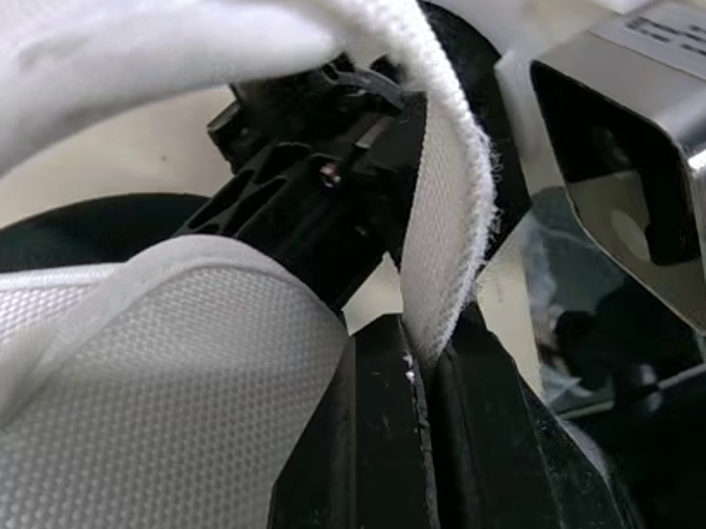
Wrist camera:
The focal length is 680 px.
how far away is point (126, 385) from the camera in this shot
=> I'd say 8.9 centimeters.
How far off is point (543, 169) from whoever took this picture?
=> Close to 13.1 centimeters.
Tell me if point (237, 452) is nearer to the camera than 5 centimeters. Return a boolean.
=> false
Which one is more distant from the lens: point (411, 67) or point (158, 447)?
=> Point (158, 447), by depth.
